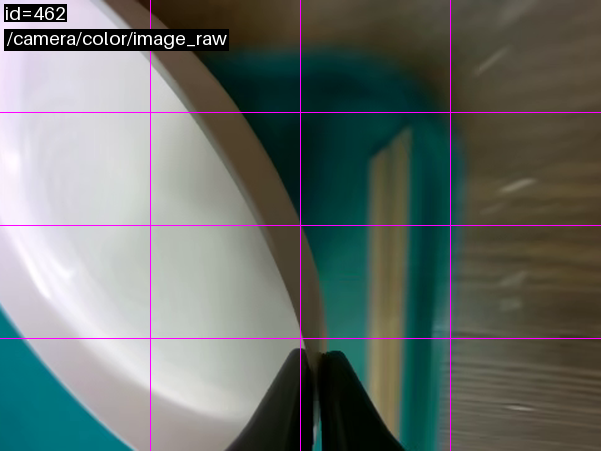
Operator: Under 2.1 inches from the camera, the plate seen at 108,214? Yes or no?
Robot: No.
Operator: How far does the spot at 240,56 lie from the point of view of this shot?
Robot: 6.2 inches.
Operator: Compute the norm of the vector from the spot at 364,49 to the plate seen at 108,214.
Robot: 4.1 inches.
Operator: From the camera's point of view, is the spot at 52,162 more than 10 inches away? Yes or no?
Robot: No.
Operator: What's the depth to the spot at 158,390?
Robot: 5.6 inches.
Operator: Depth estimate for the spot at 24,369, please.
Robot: 9.9 inches.
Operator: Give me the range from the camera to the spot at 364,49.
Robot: 5.8 inches.
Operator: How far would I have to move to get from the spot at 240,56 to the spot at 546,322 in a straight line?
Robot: 6.5 inches.
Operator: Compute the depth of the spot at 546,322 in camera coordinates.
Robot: 6.5 inches.
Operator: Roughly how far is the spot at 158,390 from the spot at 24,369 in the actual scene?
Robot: 6.5 inches.
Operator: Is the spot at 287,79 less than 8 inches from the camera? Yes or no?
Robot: Yes.
